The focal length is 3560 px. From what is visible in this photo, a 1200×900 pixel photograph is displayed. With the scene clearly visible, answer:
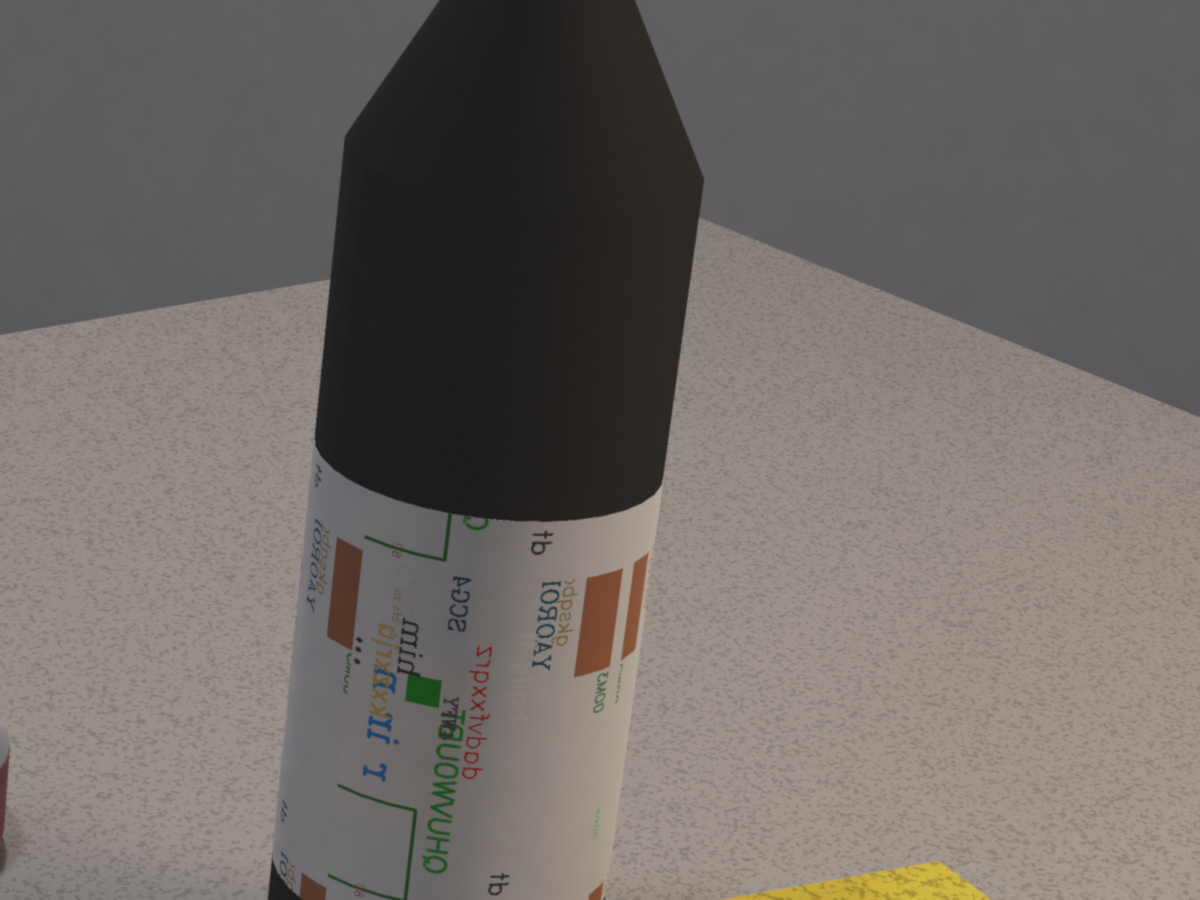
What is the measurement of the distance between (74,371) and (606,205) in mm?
575

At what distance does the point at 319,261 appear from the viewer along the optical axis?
11.374 feet

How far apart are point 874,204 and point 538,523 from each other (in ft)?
8.66

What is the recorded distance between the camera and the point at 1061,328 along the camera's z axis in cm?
351.7

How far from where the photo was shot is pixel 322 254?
3.46 m

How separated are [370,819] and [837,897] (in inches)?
5.71

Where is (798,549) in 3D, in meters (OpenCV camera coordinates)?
(0.072, 0.036, 1.285)

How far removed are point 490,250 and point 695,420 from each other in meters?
0.58

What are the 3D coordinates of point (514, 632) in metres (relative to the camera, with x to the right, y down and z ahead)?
(-0.021, 0.044, 0.863)

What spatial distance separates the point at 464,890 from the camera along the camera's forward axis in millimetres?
886

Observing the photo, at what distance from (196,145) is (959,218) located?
2.438 feet

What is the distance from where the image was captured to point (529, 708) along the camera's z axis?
2.860 ft

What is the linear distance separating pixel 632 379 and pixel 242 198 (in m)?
2.62

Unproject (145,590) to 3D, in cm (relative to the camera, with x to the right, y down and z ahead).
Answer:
(-15.0, 4.6, 117.8)

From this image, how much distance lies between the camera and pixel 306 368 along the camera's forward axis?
4.604 feet

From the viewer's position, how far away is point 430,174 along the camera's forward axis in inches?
32.67

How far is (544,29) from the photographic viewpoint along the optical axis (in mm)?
830

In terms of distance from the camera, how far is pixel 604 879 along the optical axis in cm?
92.0
